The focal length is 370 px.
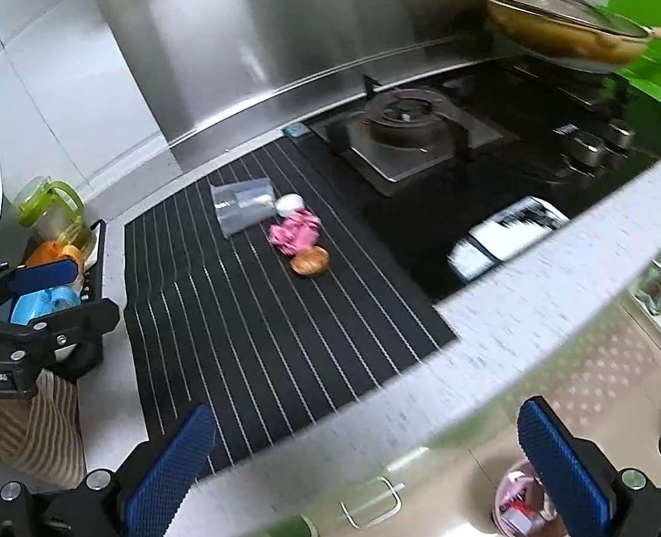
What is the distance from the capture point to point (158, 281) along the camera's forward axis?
0.43 m

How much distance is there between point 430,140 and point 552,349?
0.30m

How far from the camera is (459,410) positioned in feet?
0.85

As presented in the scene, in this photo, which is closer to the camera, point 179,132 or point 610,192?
point 610,192

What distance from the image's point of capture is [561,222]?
0.34 m

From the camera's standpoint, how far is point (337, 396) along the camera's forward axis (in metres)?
0.29

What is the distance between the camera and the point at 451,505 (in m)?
0.80

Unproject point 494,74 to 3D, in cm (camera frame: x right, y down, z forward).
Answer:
(30.6, -38.6, 58.8)

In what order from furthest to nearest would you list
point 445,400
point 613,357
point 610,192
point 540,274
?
point 613,357, point 610,192, point 540,274, point 445,400

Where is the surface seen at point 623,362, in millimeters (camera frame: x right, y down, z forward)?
(960, 289, 887)

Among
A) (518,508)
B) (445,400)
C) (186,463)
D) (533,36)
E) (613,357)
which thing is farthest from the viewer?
(613,357)

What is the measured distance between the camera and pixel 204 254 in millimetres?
435

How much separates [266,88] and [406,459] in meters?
0.57

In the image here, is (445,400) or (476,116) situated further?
(476,116)

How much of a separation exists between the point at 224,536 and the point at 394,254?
1.008ft

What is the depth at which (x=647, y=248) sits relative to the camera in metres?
0.30

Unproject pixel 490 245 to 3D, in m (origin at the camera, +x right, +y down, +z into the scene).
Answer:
(0.157, -0.025, 0.338)

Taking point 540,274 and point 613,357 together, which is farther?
point 613,357

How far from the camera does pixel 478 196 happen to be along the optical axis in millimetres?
385

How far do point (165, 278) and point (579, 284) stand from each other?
0.47 meters

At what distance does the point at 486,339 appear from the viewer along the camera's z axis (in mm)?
288

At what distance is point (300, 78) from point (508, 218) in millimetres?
423

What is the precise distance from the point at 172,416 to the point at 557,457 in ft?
1.09
